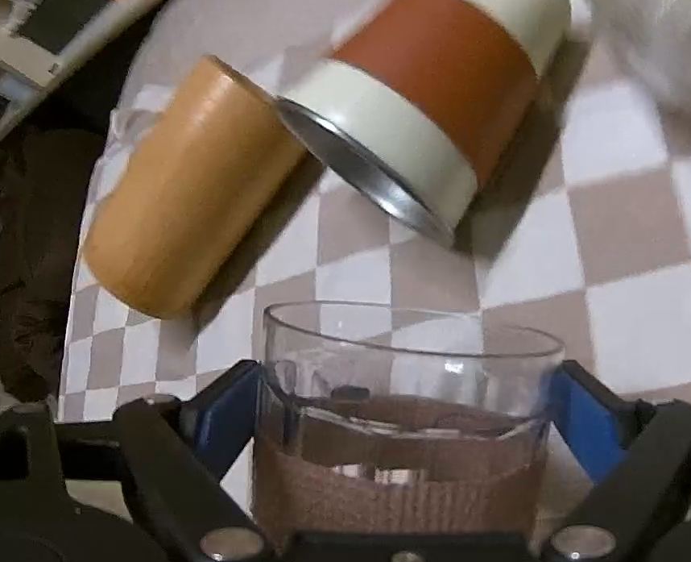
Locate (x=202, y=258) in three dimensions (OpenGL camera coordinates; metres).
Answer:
(-0.070, 0.010, -0.287)

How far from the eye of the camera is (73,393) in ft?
1.250

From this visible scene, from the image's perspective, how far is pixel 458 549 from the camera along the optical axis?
0.189 ft

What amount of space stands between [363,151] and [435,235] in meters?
0.065

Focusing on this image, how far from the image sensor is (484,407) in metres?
0.102

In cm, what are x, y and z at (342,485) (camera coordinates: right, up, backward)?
(-0.1, -3.6, -10.1)

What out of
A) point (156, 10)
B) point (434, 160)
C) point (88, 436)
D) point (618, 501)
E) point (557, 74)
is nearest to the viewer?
point (618, 501)

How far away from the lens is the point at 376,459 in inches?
3.93

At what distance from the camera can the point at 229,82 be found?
0.825 feet

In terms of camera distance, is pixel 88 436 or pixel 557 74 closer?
pixel 88 436

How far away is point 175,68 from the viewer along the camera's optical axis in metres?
0.530

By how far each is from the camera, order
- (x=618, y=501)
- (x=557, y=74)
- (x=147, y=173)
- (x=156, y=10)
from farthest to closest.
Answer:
1. (x=156, y=10)
2. (x=147, y=173)
3. (x=557, y=74)
4. (x=618, y=501)

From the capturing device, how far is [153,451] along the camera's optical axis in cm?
8.1

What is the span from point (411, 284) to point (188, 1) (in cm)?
51.6

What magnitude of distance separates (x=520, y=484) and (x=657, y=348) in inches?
3.58

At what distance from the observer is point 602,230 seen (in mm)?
191

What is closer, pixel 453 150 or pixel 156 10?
pixel 453 150

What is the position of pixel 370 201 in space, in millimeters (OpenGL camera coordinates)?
(11, 35, -263)

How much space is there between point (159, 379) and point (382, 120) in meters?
0.214

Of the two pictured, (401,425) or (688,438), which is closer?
(688,438)

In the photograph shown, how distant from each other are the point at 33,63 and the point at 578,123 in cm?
89.6

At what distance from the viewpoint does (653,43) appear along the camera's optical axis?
156mm
